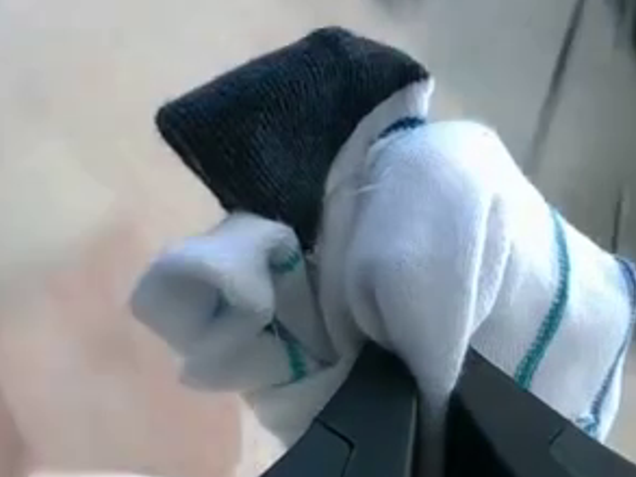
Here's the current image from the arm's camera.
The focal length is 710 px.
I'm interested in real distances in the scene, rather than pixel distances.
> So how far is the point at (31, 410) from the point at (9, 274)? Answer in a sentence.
It comes to 0.077m.
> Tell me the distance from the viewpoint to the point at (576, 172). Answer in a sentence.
It's about 3.486m away.
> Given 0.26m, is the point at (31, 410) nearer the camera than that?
no
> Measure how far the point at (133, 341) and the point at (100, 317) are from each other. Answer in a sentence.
My estimate is 0.023m.
